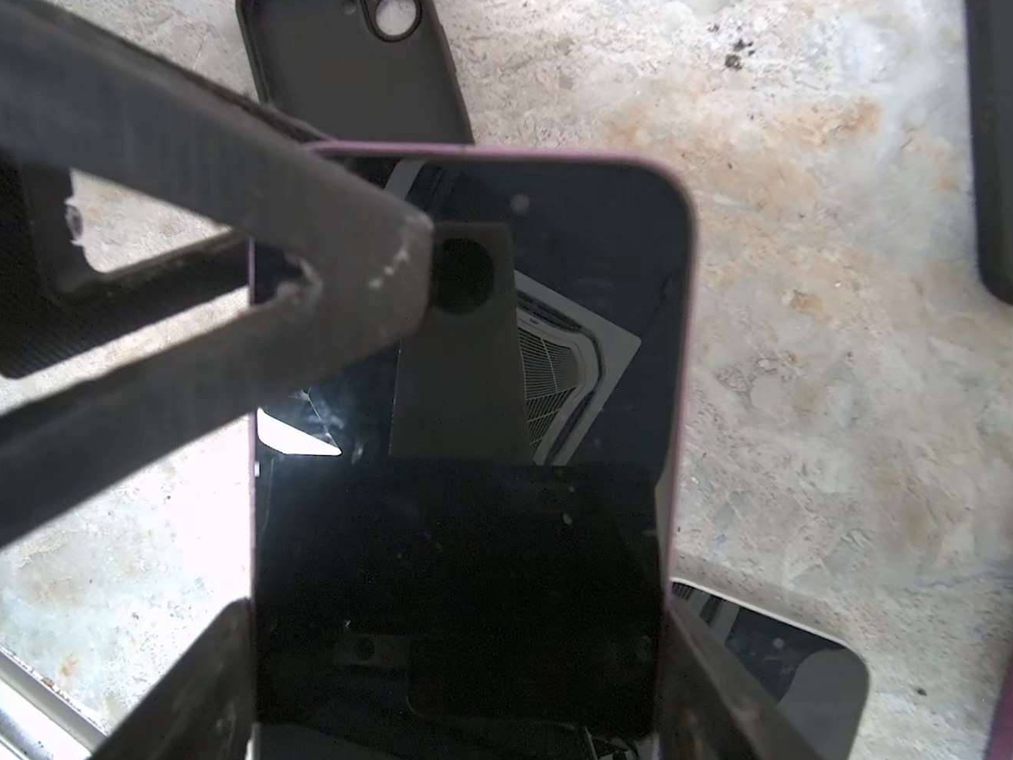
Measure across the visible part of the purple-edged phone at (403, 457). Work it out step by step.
Real span ≈ 6.7 cm
Endpoints: (255, 448), (673, 475)
Span in pixels = √((673 - 255)² + (475 - 448)²) = 419 px
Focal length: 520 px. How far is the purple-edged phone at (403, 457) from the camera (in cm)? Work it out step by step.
Depth = focal length × real span / span in pixels = 520 × 6.7 / 419 = 8.3 cm
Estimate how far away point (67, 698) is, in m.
0.205
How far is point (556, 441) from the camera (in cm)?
8.2
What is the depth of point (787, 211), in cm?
18.2
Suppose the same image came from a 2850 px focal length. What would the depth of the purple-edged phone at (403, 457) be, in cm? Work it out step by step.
Depth = focal length × real span / span in pixels = 2850 × 6.7 / 419 = 45.6 cm
